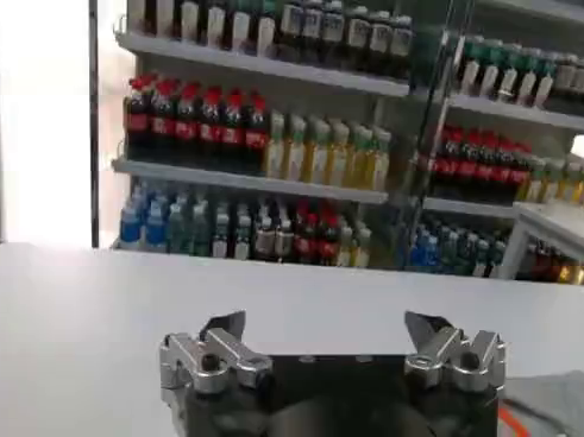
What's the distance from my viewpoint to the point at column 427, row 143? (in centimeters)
approx. 119.3 cm

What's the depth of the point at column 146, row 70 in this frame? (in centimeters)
approx. 145.2 cm

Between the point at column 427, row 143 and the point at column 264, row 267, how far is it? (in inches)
approx. 33.6 in

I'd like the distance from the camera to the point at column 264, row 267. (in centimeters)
approx. 53.5 cm

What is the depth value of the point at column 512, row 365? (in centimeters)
approx. 40.9 cm

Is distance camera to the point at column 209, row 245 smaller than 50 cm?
no

